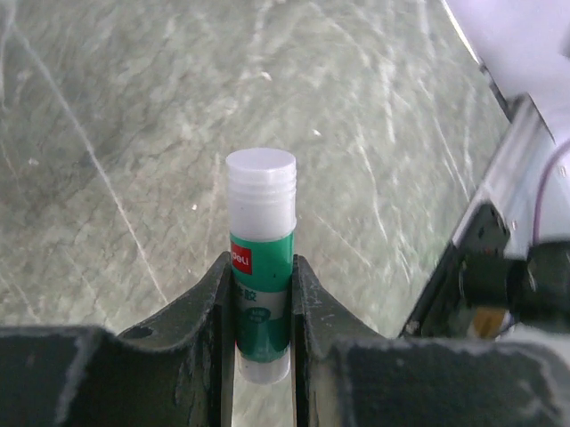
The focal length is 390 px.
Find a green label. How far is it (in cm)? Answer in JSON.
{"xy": [262, 258], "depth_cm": 11.2}
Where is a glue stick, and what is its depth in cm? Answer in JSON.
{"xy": [260, 166], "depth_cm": 10.2}
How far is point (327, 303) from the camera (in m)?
0.094
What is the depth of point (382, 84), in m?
0.401
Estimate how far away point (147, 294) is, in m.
0.275
